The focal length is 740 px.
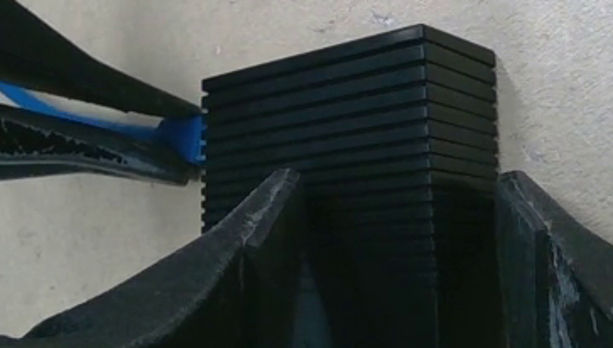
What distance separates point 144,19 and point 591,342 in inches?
8.10

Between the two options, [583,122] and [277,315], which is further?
[583,122]

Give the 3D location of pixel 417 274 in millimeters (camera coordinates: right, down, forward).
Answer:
(21, 18, 135)

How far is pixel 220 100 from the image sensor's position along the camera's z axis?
172mm

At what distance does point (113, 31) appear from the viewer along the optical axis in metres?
0.262

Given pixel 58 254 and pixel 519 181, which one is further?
pixel 58 254

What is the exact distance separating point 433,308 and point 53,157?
0.336ft

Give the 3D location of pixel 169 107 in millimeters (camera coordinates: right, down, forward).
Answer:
(-36, -18, 204)

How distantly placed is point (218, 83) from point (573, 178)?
83 mm

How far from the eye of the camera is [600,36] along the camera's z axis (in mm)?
140

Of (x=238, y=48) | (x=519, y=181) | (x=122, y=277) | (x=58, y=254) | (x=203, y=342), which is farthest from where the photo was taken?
(x=58, y=254)

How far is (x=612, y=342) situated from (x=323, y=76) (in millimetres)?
93

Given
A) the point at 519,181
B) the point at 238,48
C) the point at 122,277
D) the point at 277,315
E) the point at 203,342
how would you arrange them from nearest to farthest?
the point at 203,342, the point at 277,315, the point at 519,181, the point at 238,48, the point at 122,277

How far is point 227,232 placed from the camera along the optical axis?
11.8cm

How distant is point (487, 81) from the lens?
150mm

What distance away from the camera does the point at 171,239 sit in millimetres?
228

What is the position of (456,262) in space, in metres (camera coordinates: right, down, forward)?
(0.028, 0.017, 0.137)

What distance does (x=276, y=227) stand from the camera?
0.416 ft

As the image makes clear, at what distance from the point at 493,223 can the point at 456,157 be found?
0.054 ft

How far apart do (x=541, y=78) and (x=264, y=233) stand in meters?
0.069

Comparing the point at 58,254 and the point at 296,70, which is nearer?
the point at 296,70

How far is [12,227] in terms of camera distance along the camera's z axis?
294 millimetres

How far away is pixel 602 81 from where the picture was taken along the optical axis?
139 mm
